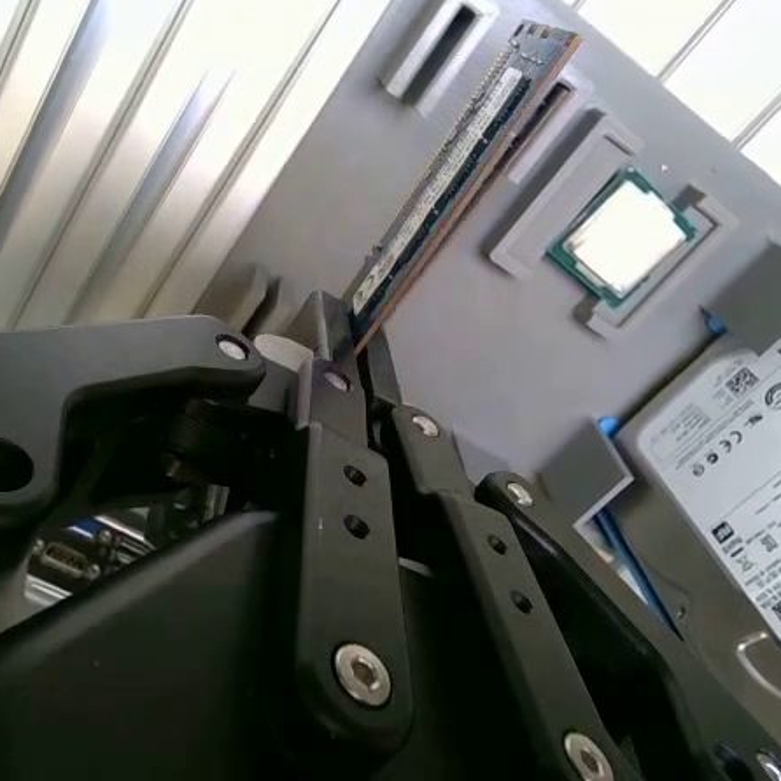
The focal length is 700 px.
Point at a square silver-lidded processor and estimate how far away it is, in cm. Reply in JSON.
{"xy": [627, 235], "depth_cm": 23.4}
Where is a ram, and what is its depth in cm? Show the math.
Location: (459, 177)
Opposite edges: (352, 340), (554, 29)
Apparent span = √((554 − 352)² + (340 − 29)²) = 371 px
Actual span ≈ 6.8 cm
Distance = focal length × actual span ÷ apparent span = 700 × 6.8 ÷ 371 = 12.8 cm
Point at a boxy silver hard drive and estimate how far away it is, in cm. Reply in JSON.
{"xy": [776, 499], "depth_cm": 21.3}
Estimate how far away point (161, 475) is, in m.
0.105
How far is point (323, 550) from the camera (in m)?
0.075
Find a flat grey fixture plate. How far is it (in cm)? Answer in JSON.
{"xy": [489, 370], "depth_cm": 27.3}
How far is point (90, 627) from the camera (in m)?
0.061
